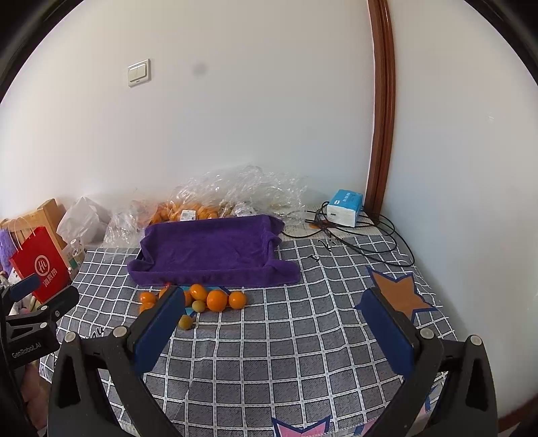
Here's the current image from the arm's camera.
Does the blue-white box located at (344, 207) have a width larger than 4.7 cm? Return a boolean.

true

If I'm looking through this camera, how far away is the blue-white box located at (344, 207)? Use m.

0.565

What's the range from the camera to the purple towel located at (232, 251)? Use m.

0.493

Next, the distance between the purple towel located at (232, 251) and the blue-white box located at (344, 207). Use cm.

33.2

